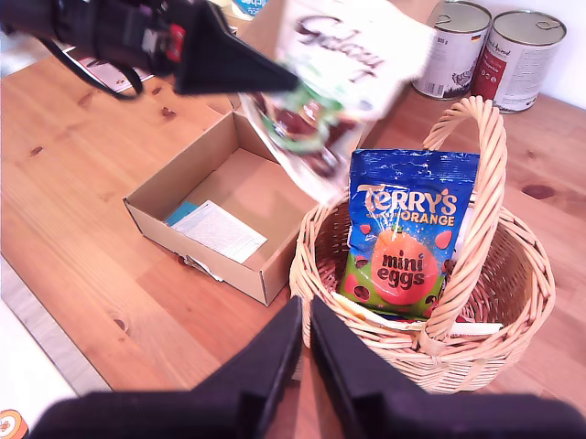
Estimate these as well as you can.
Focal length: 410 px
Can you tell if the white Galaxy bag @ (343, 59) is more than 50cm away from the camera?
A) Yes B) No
B
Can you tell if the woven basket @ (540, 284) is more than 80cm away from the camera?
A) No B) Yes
A
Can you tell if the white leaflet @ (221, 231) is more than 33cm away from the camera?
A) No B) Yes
B
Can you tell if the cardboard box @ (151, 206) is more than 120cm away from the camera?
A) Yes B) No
B
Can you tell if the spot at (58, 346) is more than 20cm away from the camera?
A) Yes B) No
A
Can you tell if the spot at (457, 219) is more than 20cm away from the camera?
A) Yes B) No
A
